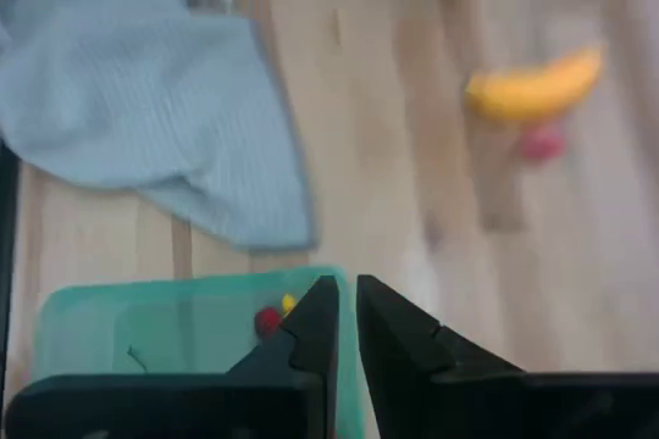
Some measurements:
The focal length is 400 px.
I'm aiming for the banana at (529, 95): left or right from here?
From what I can see, right.
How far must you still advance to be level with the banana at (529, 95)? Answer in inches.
8.4 in or so.
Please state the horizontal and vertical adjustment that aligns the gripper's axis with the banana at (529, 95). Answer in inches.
The gripper should go 6.0 in right and 1.6 in up.
